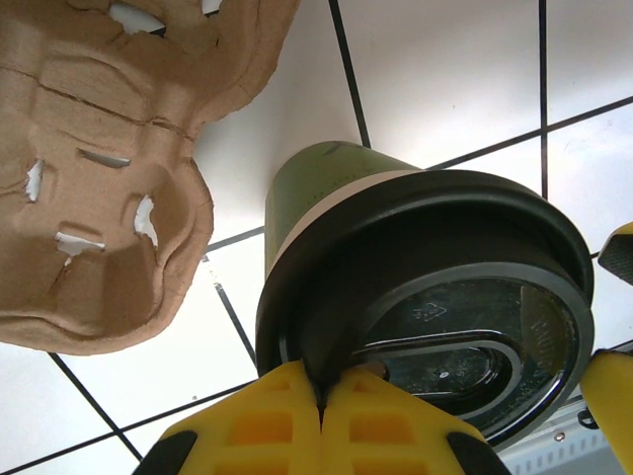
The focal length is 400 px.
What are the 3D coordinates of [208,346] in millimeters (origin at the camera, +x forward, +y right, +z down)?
(239, -65, 65)

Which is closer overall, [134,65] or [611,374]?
[611,374]

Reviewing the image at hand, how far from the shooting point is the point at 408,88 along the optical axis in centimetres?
19.7

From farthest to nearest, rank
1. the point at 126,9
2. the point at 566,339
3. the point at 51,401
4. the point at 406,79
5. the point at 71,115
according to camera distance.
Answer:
the point at 51,401 > the point at 406,79 > the point at 126,9 > the point at 71,115 > the point at 566,339

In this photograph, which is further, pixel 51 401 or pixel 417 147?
pixel 51 401

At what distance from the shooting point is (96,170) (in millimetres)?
182

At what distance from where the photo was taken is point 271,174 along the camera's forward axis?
202mm

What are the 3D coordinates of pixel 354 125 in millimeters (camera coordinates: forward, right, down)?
(199, 19, -56)

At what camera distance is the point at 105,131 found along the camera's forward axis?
0.452ft

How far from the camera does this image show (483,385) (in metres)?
0.10

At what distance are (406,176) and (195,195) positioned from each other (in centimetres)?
9.5

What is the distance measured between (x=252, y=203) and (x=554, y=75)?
0.563 feet

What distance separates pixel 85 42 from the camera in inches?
5.15

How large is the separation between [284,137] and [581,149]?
0.17 meters

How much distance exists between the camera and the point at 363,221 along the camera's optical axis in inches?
3.16

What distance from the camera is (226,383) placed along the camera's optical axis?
0.25 metres

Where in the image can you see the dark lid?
(450, 299)

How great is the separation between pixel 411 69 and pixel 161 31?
0.373ft
